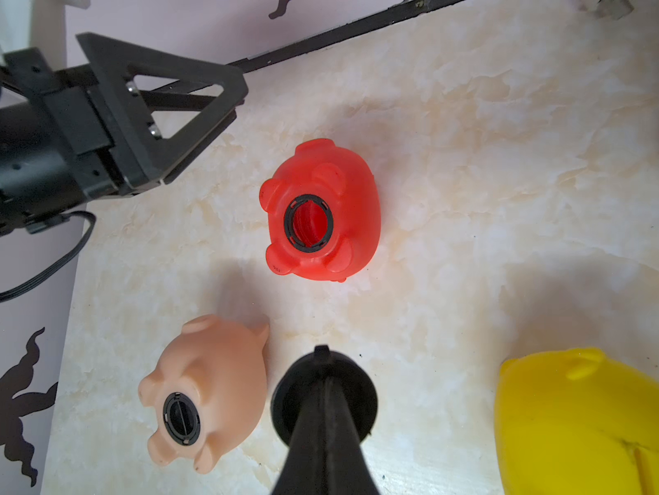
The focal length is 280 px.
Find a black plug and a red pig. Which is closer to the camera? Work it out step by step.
Black plug: pixel (295, 398), depth ≈ 9.0 cm
Red pig: pixel (324, 214), depth ≈ 22.6 cm
Compare the depths: 9.0 < 22.6
Closer: black plug
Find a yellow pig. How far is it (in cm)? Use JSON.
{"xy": [603, 428], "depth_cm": 13.7}
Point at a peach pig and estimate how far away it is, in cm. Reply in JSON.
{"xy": [213, 385], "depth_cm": 23.8}
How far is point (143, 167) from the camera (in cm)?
14.5
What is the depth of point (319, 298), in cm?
31.1
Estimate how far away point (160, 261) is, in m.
0.423
